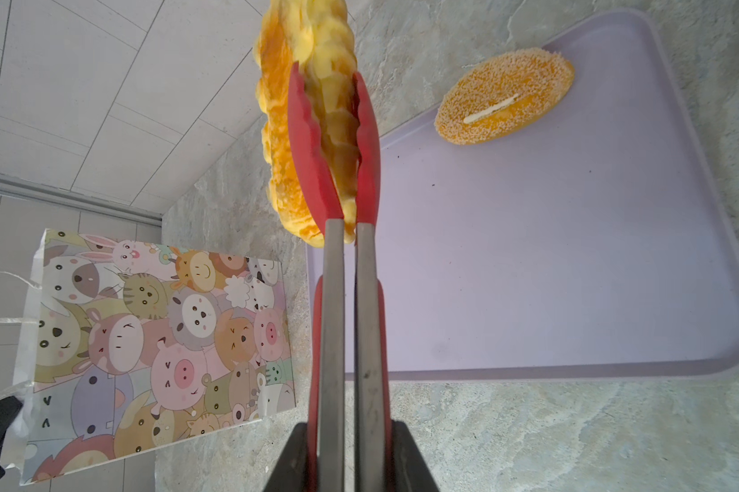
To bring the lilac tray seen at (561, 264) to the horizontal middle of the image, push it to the left.
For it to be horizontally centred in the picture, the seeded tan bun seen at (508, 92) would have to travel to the left.
